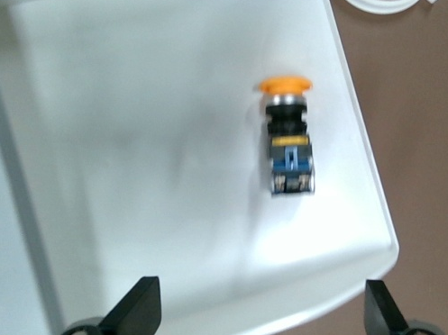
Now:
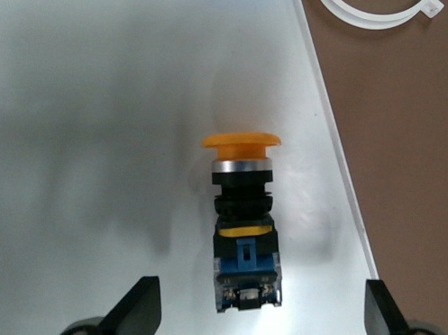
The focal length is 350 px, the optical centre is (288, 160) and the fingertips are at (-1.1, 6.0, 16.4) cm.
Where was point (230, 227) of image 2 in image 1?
[280, 138]
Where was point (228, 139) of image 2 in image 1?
[276, 82]
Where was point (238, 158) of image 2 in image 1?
[283, 96]
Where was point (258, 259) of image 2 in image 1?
[298, 160]
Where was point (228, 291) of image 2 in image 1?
[279, 182]
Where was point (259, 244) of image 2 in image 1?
[299, 151]
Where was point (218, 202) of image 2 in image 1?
[270, 126]
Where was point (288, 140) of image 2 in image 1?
[316, 88]
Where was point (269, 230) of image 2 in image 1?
[306, 142]
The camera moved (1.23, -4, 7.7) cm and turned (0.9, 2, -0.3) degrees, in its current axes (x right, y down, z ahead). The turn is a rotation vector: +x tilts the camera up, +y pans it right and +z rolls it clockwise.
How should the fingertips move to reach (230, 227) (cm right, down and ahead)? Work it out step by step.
Match in image 1: (280, 138)
Lens distortion: small
Corrected for the turn = (280, 138) rotated by (-0.9, -2, 0.3) degrees = (268, 143)
Shift in y = 143 - 227 = -84 px
Pixels from centre = 143 - 160 = -17 px
Depth = (focal length · move down - pixels from centre · move ahead) / shift = (350 · (-4) - (-17) · 7.7) / (-84) = (-1400 - (-130.9)) / (-84) = -1269.1 / (-84) = 15.1 cm
Right of the camera = (x - centre x) · depth / focal length = (230 - 288) · 15.1 / 350 = -2.5 cm
Down from the camera = (y - centre y) · depth / focal length = (227 - 160) · 15.1 / 350 = 2.9 cm
Offset = (right, down, depth) - fingertips = (-2.5, 2.9, 15.1) - (-1.1, 6.0, 16.4) = (-1.4, -3.1, -1.3) cm
Between the fingers? no
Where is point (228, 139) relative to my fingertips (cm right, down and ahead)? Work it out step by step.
Match in image 1: (276, 82)
Lens distortion: small
Corrected for the turn = (276, 82) rotated by (-0.9, -2, 0.3) degrees = (264, 88)
Shift in y = 88 - 139 = -51 px
Pixels from centre = 88 - 160 = -72 px
Depth = (focal length · move down - pixels from centre · move ahead) / shift = (350 · (-4) - (-72) · 7.7) / (-51) = (-1400 - (-554.4)) / (-51) = -845.6 / (-51) = 16.6 cm
Right of the camera = (x - centre x) · depth / focal length = (228 - 288) · 16.6 / 350 = -2.8 cm
Down from the camera = (y - centre y) · depth / focal length = (139 - 160) · 16.6 / 350 = -1.0 cm
Offset = (right, down, depth) - fingertips = (-2.8, -1.0, 16.6) - (-1.1, 6.0, 16.4) = (-1.7, -7.0, 0.2) cm
Between the fingers? no
